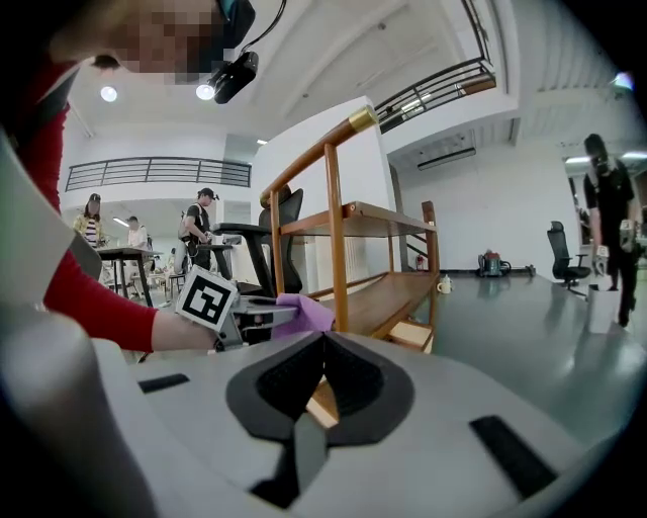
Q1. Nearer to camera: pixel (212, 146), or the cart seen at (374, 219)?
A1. That would be the cart seen at (374, 219).

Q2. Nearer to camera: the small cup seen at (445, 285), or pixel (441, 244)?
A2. That would be the small cup seen at (445, 285).

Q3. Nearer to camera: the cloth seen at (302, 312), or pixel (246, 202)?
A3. That would be the cloth seen at (302, 312).

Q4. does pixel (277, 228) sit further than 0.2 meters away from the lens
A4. Yep

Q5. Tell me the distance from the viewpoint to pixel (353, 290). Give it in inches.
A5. Roughly 27.7 inches.

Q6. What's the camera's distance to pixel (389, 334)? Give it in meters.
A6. Roughly 0.801 meters from the viewpoint.

